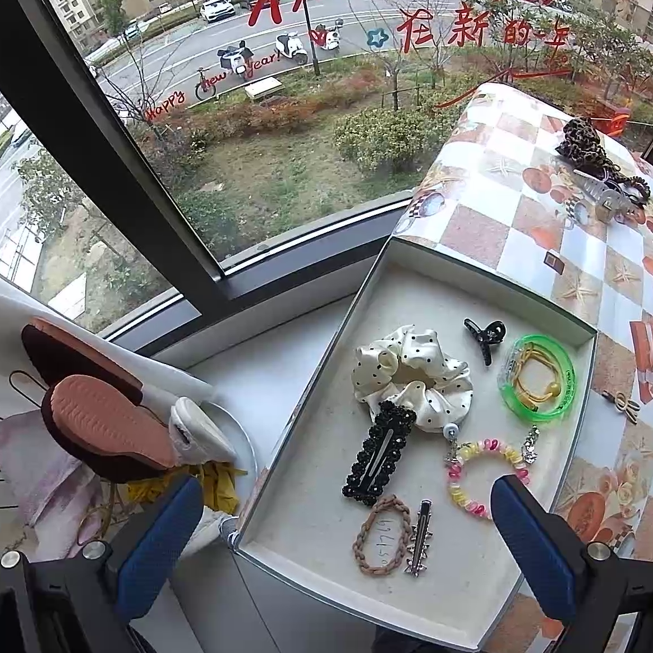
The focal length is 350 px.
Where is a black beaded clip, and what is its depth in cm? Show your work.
Pixel: (381, 450)
Edges: (358, 500), (401, 407)
Span in pixels = √((401 − 358)² + (500 − 407)²) = 102 px
Real span ≈ 7.9 cm
Depth = focal length × real span / span in pixels = 350 × 7.9 / 102 = 27.1 cm
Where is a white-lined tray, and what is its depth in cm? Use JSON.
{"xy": [300, 527], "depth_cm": 26.2}
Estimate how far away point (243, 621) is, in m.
0.727
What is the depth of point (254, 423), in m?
0.874
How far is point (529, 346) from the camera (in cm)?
27.9
